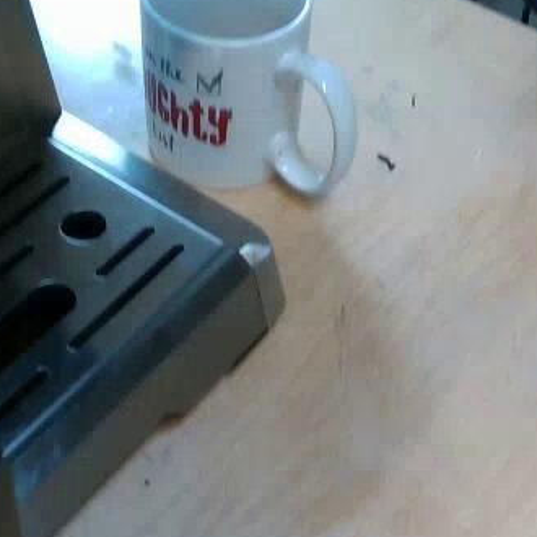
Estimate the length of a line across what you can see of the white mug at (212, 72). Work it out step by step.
Real size ≈ 9.0 cm
Edge pixels: (145, 76), (334, 66)
Apparent size = √((334 - 145)² + (76 - 66)²) = 189 px
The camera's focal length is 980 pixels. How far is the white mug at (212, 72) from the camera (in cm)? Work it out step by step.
Distance from the camera = focal length · real size / apparent size = 980 · 9.0 / 189 = 46.7 cm
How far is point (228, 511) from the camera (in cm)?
39.3
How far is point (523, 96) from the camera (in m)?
0.57
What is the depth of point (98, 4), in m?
0.60
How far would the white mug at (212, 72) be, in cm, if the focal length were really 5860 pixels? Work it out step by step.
Distance from the camera = focal length · real size / apparent size = 5860 · 9.0 / 189 = 279.0 cm
